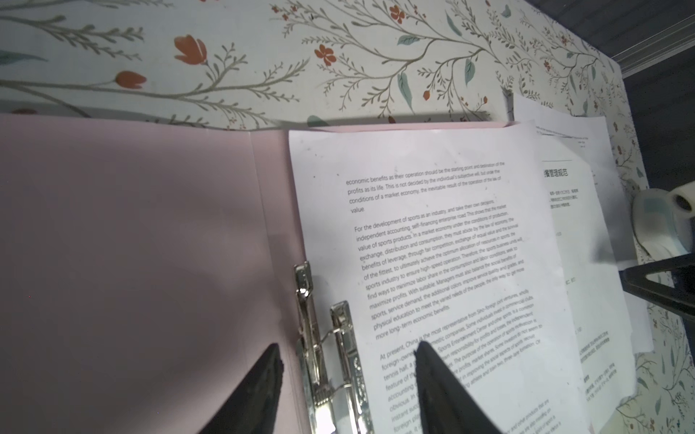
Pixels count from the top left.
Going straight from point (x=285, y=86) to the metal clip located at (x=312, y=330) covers 13.4 cm.
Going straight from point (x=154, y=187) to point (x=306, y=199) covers 7.0 cm.
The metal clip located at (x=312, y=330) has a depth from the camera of 13.0 cm.
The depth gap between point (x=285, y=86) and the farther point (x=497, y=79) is 11.3 cm.
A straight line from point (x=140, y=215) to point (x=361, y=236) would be 11.0 cm long.
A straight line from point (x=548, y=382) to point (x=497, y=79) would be 28.0 cm long.
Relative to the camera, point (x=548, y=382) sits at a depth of 21.3 cm.
